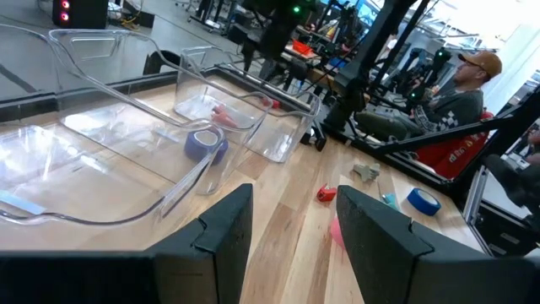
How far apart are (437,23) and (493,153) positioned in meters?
3.78

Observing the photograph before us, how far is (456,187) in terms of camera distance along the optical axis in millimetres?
715

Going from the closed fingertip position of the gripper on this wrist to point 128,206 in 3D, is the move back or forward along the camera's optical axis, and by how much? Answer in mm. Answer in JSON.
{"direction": "forward", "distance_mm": 176}

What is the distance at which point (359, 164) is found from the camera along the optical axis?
66.1 cm

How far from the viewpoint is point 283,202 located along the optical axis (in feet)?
1.33

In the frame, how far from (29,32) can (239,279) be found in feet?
11.63

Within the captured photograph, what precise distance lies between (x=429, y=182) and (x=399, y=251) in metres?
0.78

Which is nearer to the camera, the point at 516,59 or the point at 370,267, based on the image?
the point at 370,267

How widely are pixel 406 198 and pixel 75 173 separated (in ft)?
1.96

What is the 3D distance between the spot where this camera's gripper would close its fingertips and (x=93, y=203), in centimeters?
25.0

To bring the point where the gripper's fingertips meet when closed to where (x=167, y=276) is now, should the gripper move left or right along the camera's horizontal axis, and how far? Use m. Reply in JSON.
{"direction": "left", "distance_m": 0.024}

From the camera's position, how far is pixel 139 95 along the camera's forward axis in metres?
0.49

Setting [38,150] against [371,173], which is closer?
[38,150]

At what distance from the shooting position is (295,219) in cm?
38.2

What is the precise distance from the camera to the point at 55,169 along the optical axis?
0.937 ft

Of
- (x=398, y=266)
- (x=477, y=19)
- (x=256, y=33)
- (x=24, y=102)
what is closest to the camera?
(x=398, y=266)

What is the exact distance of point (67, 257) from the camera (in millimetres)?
35

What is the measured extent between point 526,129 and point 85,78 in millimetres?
848

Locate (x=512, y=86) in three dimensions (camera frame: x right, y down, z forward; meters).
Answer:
(2.807, -0.791, 3.150)

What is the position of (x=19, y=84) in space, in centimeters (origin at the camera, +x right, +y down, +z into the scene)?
(-170.4, -47.6, 182.9)

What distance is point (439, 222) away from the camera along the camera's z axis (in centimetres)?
56.8

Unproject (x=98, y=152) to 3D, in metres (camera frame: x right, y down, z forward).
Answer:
(-0.213, -0.003, 0.333)

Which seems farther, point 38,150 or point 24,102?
point 24,102

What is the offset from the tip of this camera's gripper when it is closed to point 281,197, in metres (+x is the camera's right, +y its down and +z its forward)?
(0.004, 0.045, 0.303)

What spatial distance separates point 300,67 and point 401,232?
1.876 ft

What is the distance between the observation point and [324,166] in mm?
566

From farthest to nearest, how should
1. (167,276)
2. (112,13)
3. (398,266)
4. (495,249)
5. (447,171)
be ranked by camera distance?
1. (112,13)
2. (447,171)
3. (495,249)
4. (398,266)
5. (167,276)
